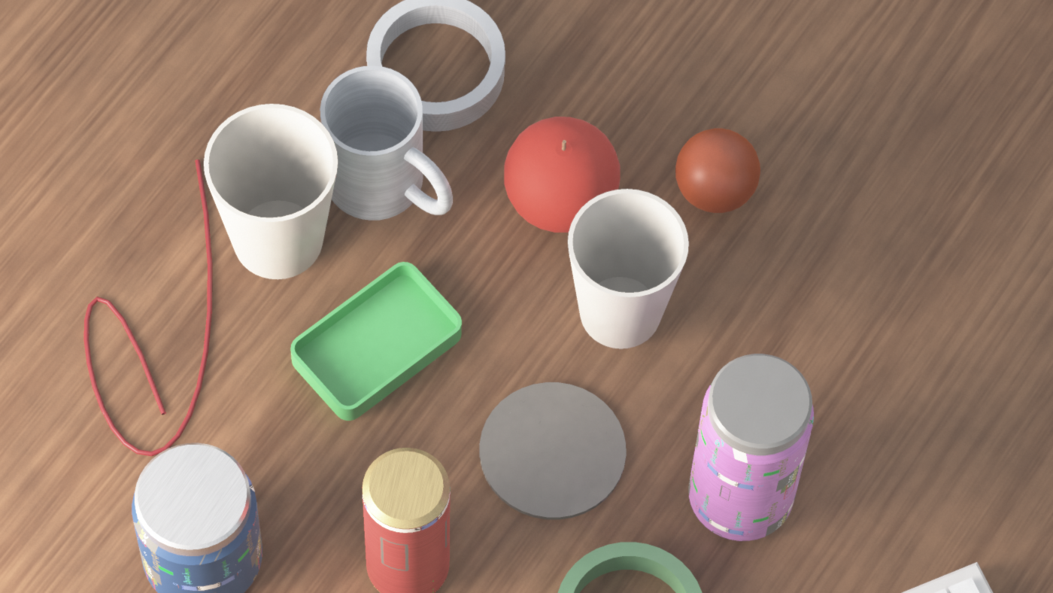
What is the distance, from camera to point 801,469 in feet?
6.946

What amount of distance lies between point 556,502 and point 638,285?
16.6cm

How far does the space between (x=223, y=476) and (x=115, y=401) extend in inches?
6.39

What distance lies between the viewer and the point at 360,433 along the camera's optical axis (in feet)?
7.219

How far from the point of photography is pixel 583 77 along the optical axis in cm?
232.0

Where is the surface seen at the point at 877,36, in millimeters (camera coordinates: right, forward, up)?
(243, 2339, 180)

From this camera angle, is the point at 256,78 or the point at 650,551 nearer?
the point at 650,551

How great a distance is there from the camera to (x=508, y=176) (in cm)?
223.1

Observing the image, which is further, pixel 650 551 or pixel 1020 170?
pixel 1020 170

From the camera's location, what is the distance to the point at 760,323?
224.2 cm

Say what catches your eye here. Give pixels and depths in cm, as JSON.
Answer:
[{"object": "cup", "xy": [273, 182], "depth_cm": 225.0}]

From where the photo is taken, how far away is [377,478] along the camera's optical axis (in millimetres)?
2042

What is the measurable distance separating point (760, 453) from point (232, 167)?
41.4cm

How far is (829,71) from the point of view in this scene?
2.326 meters

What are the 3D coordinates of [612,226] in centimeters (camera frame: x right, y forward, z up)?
(5.6, 219.7, 4.5)

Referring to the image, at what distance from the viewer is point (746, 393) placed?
2.052 metres

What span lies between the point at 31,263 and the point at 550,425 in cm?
36.4
